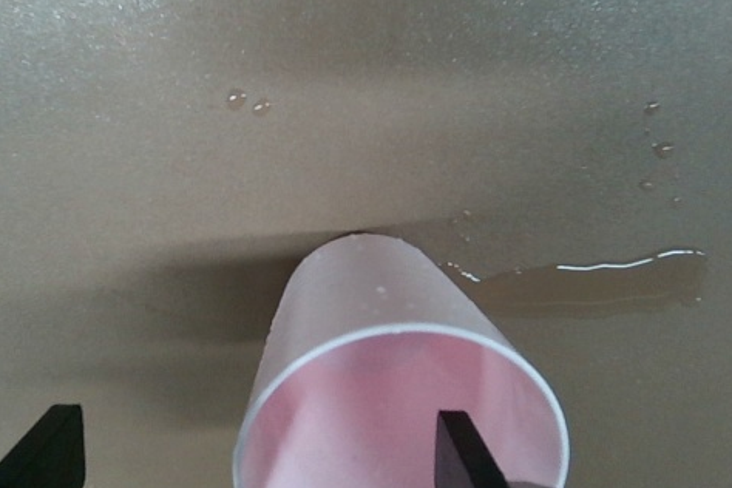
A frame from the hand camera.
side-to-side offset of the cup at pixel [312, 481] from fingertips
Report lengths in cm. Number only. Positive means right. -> 1.4
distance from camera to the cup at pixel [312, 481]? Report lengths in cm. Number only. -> 16.6
